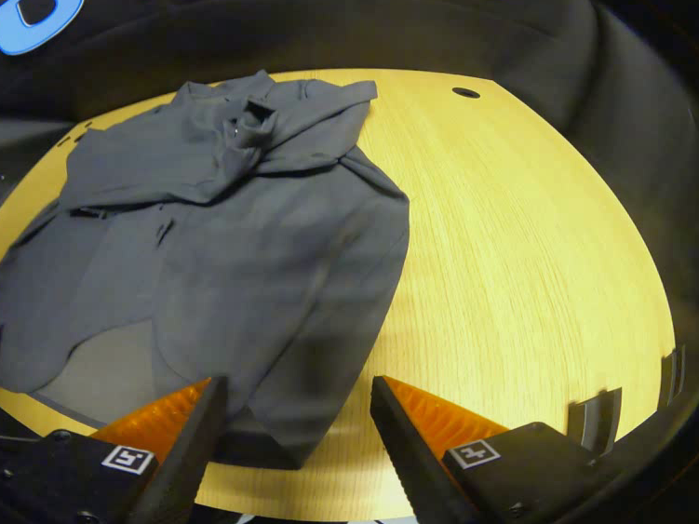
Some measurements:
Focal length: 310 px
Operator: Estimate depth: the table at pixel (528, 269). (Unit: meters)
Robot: 0.230m.
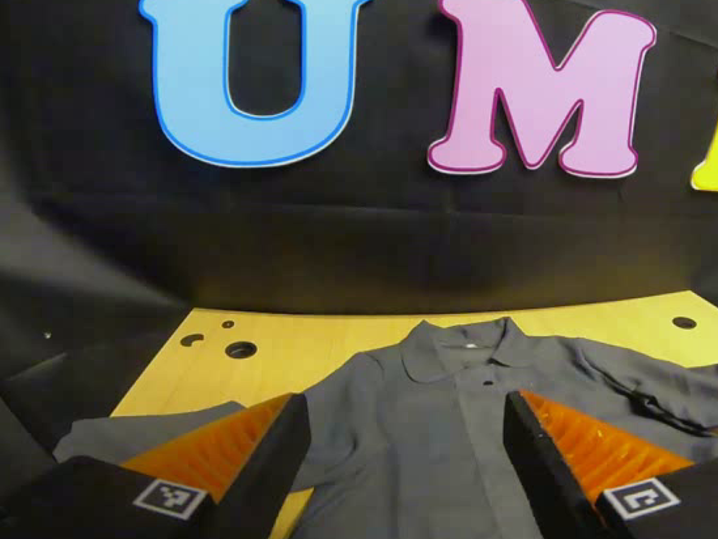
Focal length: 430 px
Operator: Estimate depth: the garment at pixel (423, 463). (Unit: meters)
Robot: 0.452m.
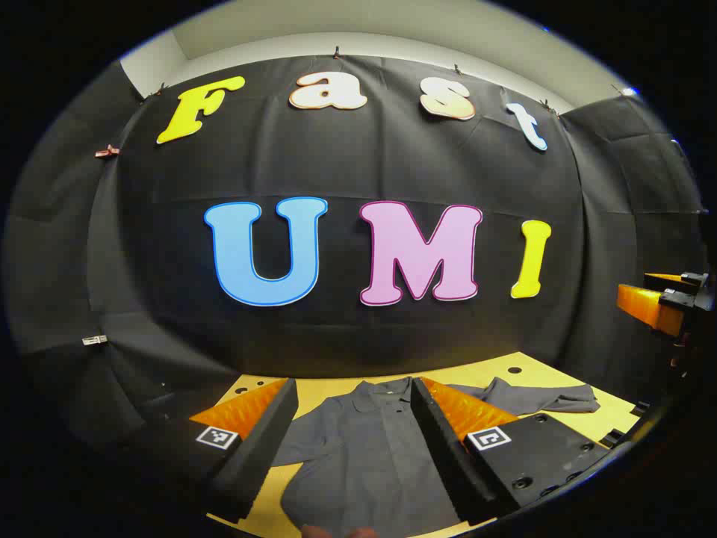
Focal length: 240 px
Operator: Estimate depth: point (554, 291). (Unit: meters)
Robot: 0.705m.
